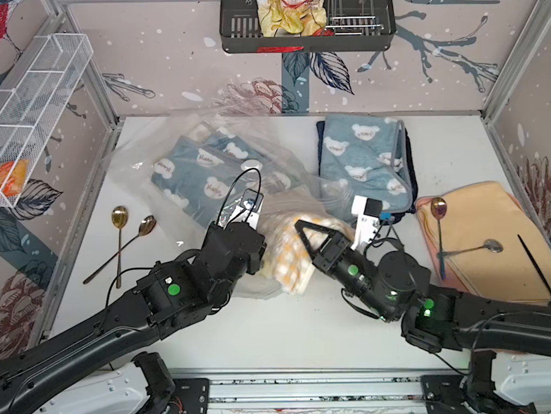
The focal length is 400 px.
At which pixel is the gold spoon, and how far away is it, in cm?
(120, 215), 99.5 cm
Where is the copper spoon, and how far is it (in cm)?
(147, 223), 98.1 cm
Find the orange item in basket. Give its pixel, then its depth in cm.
(11, 176), 67.6 cm
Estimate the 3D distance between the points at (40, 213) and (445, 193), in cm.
100.3
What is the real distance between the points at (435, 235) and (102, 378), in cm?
75.2
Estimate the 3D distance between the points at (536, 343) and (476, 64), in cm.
89.2
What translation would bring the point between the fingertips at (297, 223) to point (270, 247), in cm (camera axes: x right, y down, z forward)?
-4.6, 4.2, 0.1
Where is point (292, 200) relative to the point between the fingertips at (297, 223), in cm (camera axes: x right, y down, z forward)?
-0.2, -0.6, 26.1
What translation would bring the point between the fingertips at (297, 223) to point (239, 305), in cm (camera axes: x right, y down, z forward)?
-11.9, 21.2, 18.1
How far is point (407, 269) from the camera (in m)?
0.531
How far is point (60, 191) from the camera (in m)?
1.017
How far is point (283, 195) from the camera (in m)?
0.953
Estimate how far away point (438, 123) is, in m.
1.208
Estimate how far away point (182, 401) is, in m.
0.742
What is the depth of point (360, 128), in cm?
112.7
